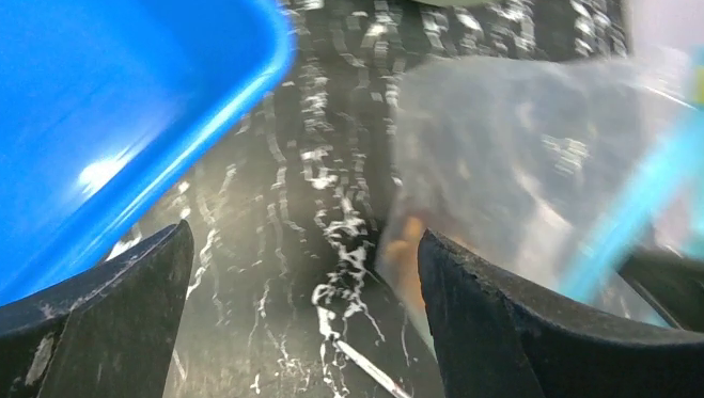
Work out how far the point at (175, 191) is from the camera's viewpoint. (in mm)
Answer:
388 mm.
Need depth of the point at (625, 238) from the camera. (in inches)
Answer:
7.9 in.
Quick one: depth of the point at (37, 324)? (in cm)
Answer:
6.9 cm.
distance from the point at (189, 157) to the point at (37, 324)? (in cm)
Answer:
22.4 cm.
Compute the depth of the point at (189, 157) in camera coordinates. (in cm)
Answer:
28.1 cm.
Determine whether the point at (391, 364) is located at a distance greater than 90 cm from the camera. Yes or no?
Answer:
No.
